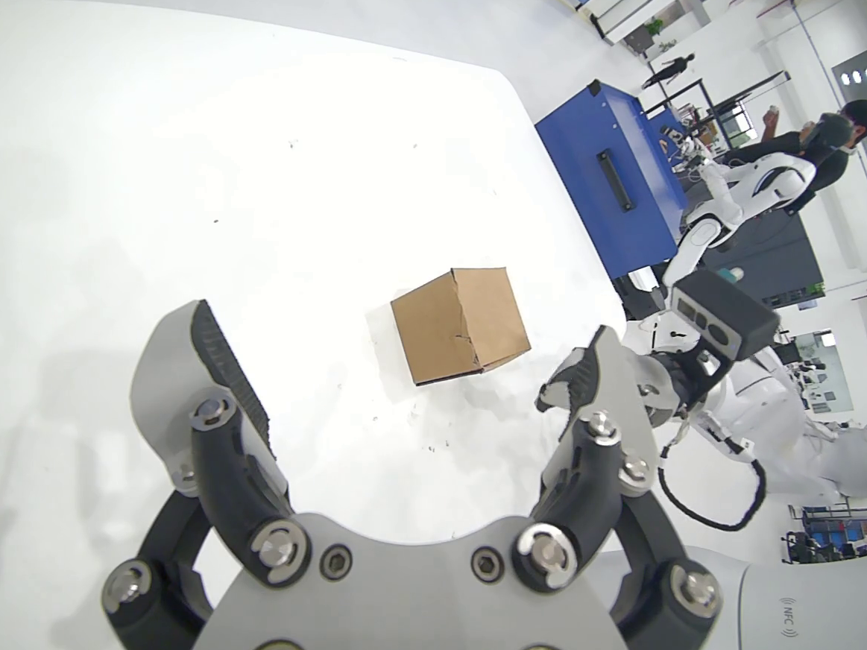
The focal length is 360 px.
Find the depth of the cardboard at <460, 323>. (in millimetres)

285 mm.

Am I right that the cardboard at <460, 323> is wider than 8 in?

No.

